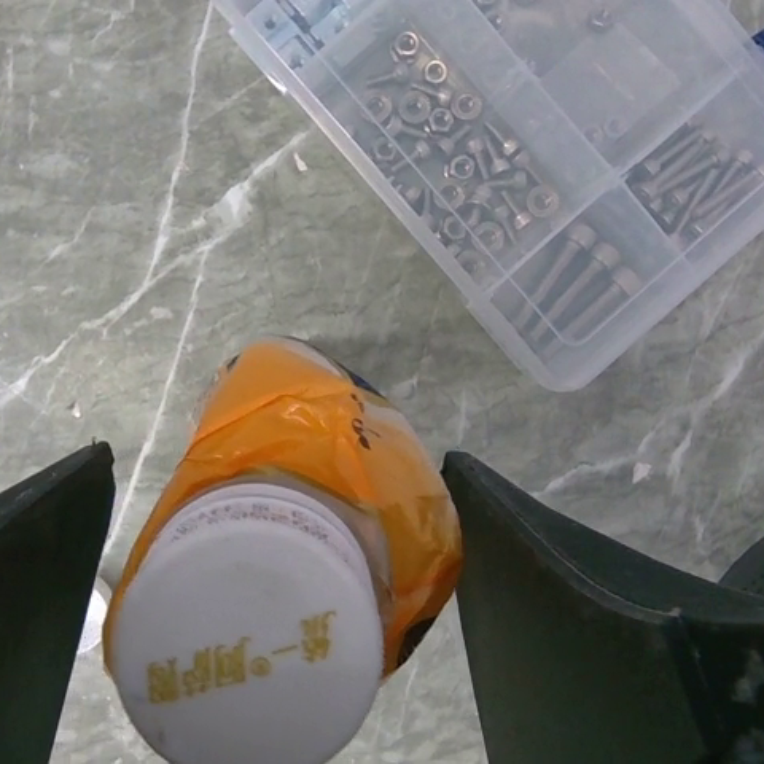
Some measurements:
(1) State which way the white cap at pixel (x=247, y=605) must move sideways for it to be horizontally centred in the photo.
Solution: right
(2) is the bottle at pixel (x=285, y=588) within 30 millimetres of the gripper fingertips, measured straight-line? True or false?
Solution: false
